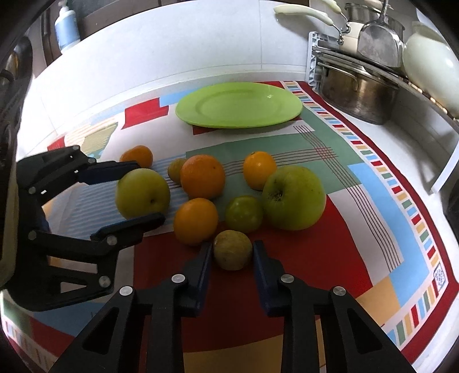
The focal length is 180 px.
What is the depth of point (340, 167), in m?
0.181
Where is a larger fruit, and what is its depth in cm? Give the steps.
Position in the image: (201, 174)
Edges: (180, 176), (225, 176)
Size in the image = 225 - 180 = 45 px
True size ~ 3.8 cm
Distance = focal length * true size / size in the image = 180 * 3.8 / 45 = 15.2 cm
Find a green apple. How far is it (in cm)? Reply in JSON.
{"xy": [294, 197], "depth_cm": 11.1}
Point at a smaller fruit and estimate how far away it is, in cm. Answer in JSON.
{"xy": [231, 245], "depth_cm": 10.9}
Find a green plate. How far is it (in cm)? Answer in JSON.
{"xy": [244, 104], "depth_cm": 28.6}
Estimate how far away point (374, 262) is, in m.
0.108
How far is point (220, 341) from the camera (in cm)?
8.8
